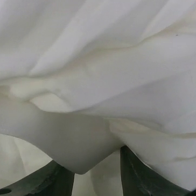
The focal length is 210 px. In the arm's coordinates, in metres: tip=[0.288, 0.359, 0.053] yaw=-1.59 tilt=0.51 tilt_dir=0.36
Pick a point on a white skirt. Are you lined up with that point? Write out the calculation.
White skirt: at (77, 139)
Spot straight below the gripper: (97, 151)
Offset right in the picture ≈ -0.013 m
Offset up in the picture ≈ 0.009 m
Picture right, in the arm's axes = (cos(yaw), sin(yaw)) = (cos(-1.59), sin(-1.59)) = (-0.019, -1.000)
Picture up, in the arm's axes = (-sin(yaw), cos(yaw)) = (1.000, -0.019)
Move = offset right · picture right + offset up · picture up = -0.013 · (-0.019, -1.000) + 0.009 · (1.000, -0.019) = (0.009, 0.013) m
Goal = tip + move = (0.288, 0.359) + (0.009, 0.013) = (0.297, 0.372) m
Distance to move = √(0.009² + 0.013²) = 0.016 m
Lined up (within 0.02 m)? 0.016 < 0.02, so yes
